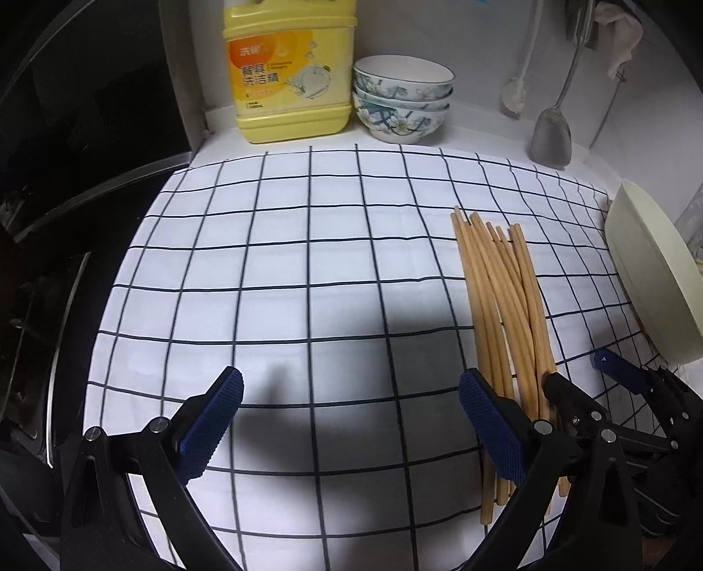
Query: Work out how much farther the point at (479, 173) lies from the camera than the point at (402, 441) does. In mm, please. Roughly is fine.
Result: 124
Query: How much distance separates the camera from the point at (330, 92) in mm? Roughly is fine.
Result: 238
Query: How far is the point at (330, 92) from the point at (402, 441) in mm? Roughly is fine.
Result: 326
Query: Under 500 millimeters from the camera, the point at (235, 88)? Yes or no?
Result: yes
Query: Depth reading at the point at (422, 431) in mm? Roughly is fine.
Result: 132
